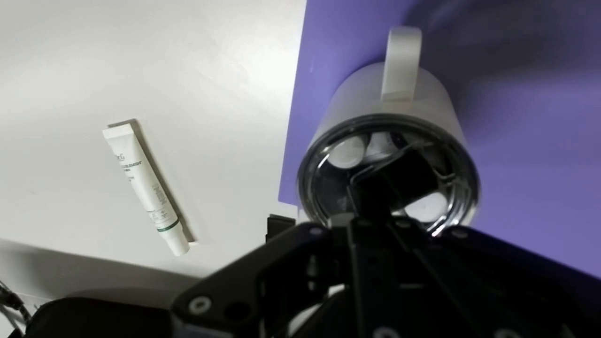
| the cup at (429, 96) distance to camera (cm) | 17.4 |
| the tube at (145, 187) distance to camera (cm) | 32.3 |
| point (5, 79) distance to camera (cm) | 31.6 |
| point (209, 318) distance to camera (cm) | 8.1 |
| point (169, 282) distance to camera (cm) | 42.4 |
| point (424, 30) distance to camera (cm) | 21.4 |
